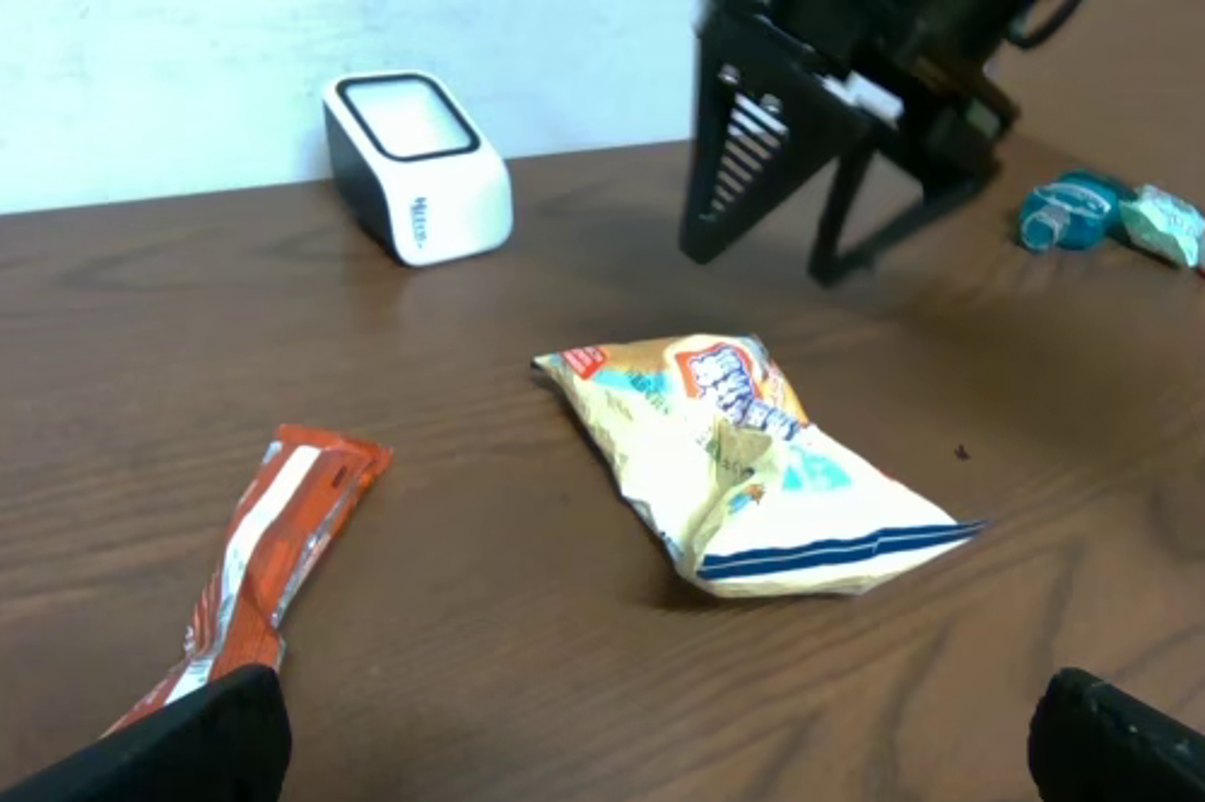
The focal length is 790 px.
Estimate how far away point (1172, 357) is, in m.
0.576
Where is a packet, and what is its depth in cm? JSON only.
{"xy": [779, 519], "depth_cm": 30.1}
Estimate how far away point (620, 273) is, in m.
0.548
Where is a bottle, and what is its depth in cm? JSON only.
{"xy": [1068, 215], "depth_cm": 69.2}
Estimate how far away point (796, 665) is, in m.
0.320
